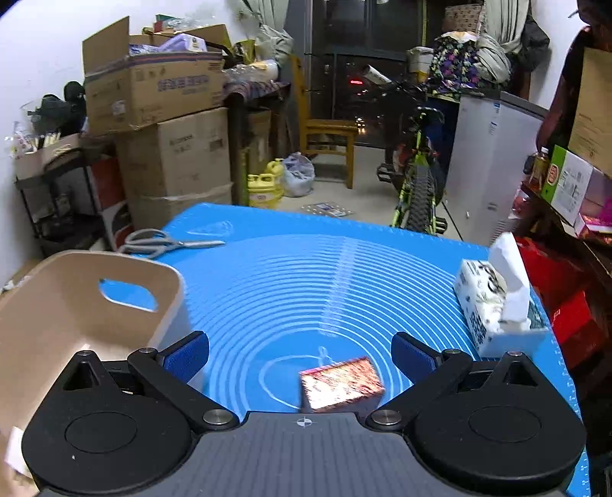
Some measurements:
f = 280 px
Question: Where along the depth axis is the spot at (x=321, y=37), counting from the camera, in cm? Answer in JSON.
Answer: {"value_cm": 195.8}

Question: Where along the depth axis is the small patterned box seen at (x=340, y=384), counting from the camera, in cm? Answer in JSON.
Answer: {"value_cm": 20.1}

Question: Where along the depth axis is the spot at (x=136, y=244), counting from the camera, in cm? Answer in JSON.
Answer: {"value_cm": 43.4}

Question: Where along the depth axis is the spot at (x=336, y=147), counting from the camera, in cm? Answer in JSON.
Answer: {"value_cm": 208.9}

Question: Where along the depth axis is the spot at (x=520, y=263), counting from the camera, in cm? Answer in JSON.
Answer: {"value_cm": 25.4}

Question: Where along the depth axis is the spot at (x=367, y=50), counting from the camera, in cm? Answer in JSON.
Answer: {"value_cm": 215.5}

